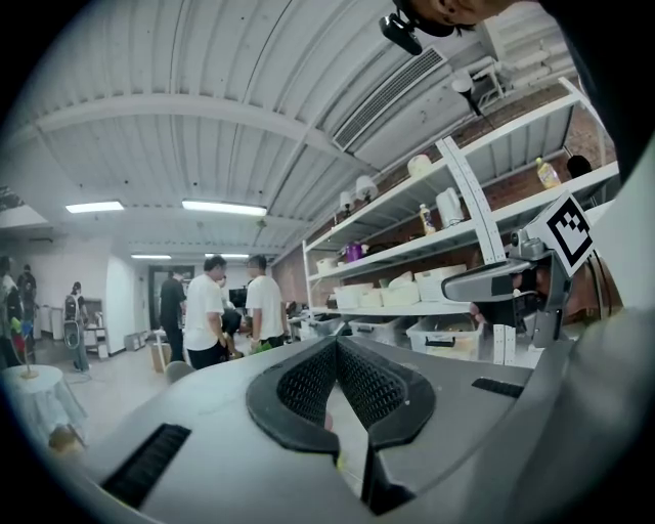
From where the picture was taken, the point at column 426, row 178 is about 0.90 meters away.
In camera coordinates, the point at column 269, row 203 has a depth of 2.30 meters.
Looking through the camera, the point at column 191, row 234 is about 3.16 meters away.
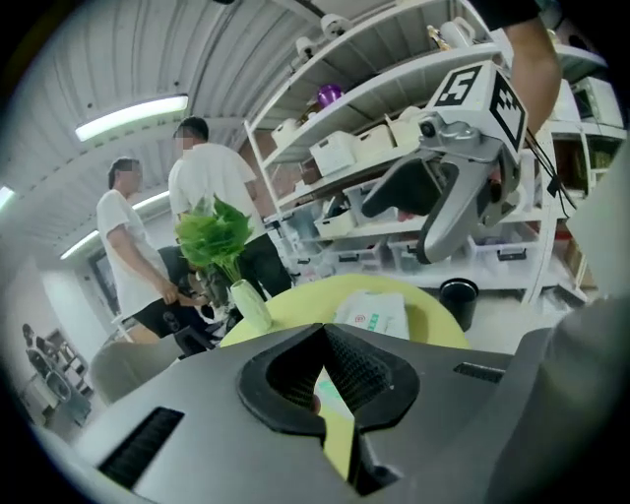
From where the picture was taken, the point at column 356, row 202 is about 0.97 meters away.
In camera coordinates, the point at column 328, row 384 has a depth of 0.14 meters.
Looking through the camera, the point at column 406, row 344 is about 0.06 meters away.
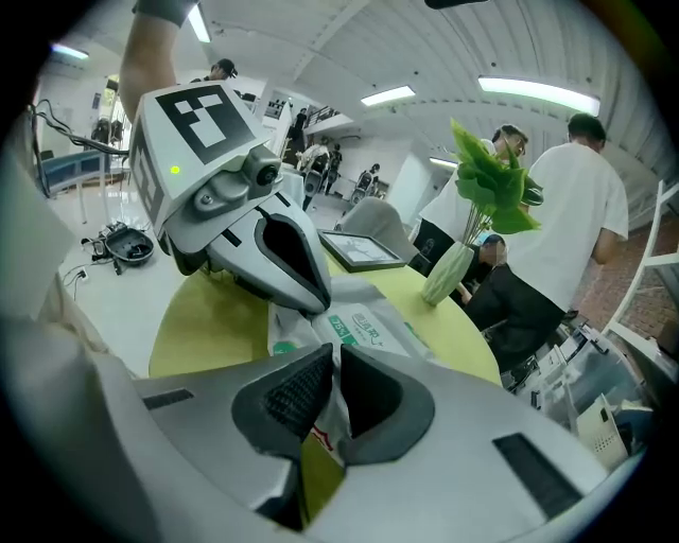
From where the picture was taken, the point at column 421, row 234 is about 0.93 meters away.
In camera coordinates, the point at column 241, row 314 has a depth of 0.14 meters.
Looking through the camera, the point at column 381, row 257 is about 0.39 meters away.
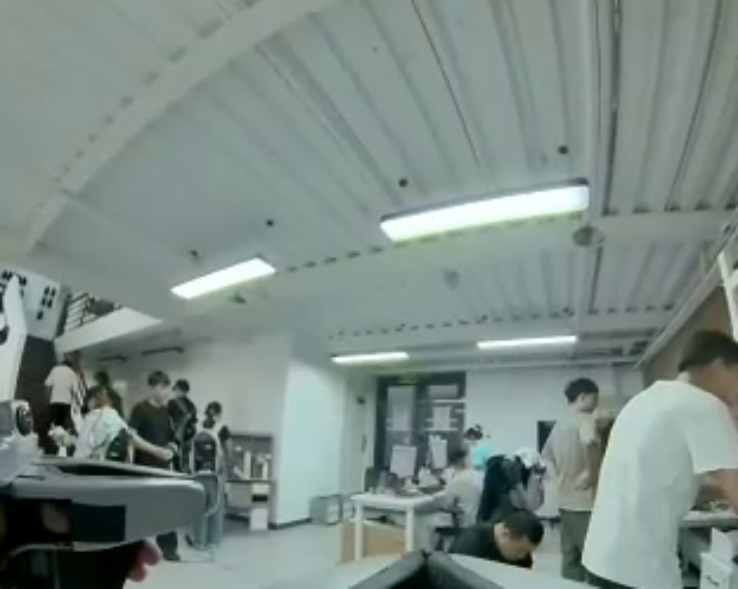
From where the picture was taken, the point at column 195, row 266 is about 3.70 meters away.
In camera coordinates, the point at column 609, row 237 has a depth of 2.46 meters.
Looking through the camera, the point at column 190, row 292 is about 3.36 meters away.
